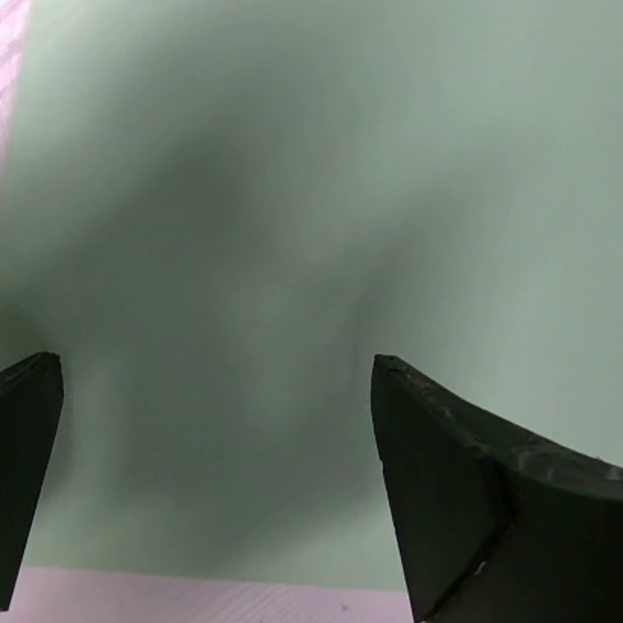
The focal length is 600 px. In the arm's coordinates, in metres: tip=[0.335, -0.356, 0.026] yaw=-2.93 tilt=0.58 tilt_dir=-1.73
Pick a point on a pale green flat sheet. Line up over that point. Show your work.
Pale green flat sheet: at (368, 158)
Going straight down, the gripper lands at: (206, 350)
Error right in the picture ≈ 0.041 m
Error up in the picture ≈ 0.048 m
Picture right, in the arm's axes = (cos(yaw), sin(yaw)) = (cos(-2.93), sin(-2.93)) = (-0.978, -0.210)
Picture up, in the arm's axes = (-sin(yaw), cos(yaw)) = (0.210, -0.978)
Move = error right * picture right + error up * picture up = 0.041 * (-0.978, -0.210) + 0.048 * (0.210, -0.978) = (-0.030, -0.056) m
New position = tip + move = (0.335, -0.356) + (-0.030, -0.056) = (0.305, -0.412) m
Length of the move = sqrt((-0.030)^2 + (-0.056)^2) = 0.064 m
Already lined up (within 0.02 m)? 0.064 >= 0.02, so no
